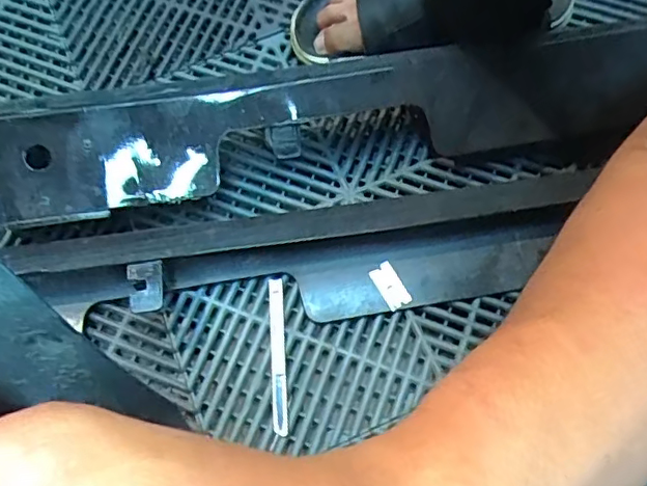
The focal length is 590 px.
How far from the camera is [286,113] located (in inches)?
20.24

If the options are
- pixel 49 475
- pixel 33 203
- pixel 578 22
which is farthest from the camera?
pixel 578 22

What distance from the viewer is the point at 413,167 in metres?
0.570

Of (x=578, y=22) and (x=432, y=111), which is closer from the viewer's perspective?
(x=432, y=111)

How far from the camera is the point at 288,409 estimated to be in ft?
1.630

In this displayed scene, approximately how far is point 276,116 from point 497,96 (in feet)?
0.653

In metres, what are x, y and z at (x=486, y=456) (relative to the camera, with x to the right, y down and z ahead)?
(0.037, 0.049, 0.136)

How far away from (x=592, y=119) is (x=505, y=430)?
46.3 centimetres

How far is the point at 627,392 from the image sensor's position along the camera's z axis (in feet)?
0.564

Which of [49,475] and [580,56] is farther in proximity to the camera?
[580,56]

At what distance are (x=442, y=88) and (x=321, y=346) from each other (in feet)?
0.820

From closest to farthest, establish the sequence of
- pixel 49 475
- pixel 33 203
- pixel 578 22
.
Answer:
pixel 49 475, pixel 33 203, pixel 578 22

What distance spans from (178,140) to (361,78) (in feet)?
0.546

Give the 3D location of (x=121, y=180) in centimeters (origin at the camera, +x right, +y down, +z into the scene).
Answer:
(-17.0, -5.3, 50.2)

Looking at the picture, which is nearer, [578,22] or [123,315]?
[123,315]

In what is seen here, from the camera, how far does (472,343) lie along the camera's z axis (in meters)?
0.509

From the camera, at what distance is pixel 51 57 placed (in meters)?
0.615

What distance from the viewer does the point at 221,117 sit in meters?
0.521

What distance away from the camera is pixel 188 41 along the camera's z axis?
0.624 m

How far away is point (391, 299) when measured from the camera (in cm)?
52.6

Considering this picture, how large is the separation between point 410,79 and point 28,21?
1.362ft

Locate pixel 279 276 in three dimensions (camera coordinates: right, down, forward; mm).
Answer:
(-39, 30, 533)

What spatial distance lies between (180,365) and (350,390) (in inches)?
5.82
